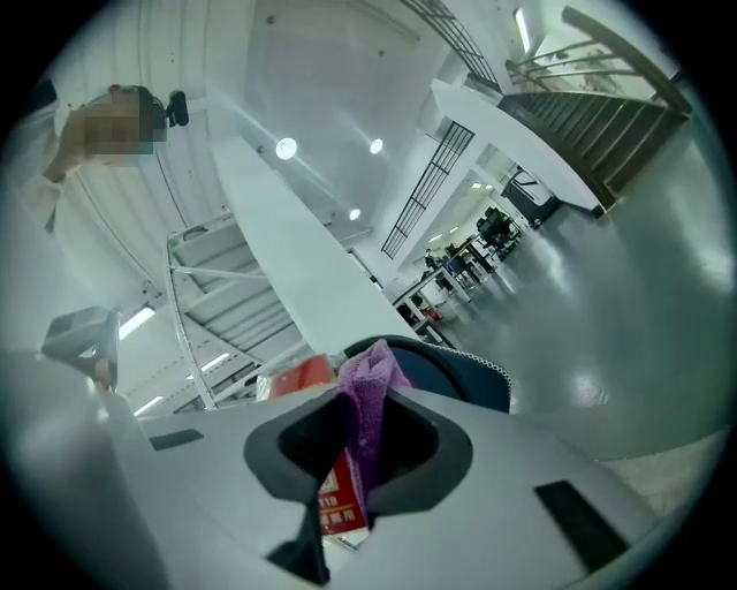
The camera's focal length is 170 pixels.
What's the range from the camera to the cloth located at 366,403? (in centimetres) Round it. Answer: Approximately 8 centimetres.
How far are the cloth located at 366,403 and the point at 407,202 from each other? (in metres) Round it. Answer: Approximately 6.83 metres.
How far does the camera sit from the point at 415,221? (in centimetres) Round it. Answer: Approximately 596 centimetres.
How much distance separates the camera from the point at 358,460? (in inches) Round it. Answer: Approximately 3 inches.
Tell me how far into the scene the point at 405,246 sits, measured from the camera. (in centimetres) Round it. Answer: Approximately 677 centimetres.
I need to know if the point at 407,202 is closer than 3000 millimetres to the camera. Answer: No.
